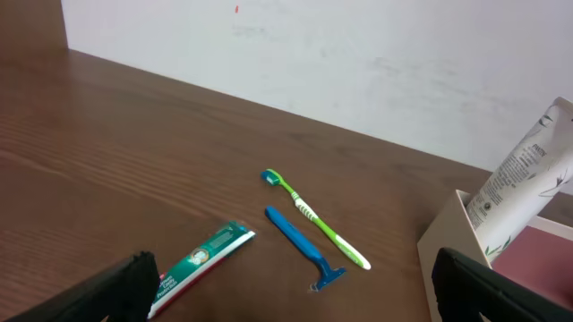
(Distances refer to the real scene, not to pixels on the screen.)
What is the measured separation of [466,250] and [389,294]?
8.8 cm

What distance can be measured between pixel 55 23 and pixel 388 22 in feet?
2.119

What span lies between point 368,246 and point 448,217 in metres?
0.094

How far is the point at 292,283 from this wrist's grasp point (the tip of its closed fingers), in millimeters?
203

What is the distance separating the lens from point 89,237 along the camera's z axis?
0.268 meters

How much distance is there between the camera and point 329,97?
589 millimetres

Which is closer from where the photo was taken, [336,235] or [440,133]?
[336,235]

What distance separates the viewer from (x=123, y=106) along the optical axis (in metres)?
0.477

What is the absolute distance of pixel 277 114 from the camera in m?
0.602

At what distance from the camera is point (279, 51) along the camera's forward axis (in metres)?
0.558

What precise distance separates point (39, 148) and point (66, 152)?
0.030 meters

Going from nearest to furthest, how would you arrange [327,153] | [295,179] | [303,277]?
[303,277] < [295,179] < [327,153]

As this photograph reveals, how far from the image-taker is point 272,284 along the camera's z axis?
0.274 meters

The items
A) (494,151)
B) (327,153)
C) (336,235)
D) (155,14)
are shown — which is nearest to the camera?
(336,235)

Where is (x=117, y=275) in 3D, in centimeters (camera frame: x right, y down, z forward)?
(-4.4, 3.0, 7.5)

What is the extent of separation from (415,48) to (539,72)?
0.219m

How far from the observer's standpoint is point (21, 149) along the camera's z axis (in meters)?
0.340

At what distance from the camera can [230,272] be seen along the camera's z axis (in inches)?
10.79

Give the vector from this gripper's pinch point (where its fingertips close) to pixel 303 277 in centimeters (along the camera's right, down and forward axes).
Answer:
(1.6, 8.2, 19.4)

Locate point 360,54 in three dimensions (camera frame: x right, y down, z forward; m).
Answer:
(0.132, -0.200, 0.537)

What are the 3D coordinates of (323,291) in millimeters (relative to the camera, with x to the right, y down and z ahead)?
(33, 125, 281)

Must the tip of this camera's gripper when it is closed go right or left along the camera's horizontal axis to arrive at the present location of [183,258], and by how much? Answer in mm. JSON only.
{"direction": "left", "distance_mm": 90}

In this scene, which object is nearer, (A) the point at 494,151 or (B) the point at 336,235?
(B) the point at 336,235

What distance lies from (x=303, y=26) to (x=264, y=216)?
366 mm

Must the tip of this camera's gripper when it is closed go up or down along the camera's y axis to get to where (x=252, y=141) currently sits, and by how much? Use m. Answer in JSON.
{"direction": "up", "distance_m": 0.067}

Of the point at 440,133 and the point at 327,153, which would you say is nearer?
the point at 327,153

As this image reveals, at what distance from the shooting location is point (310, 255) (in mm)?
296
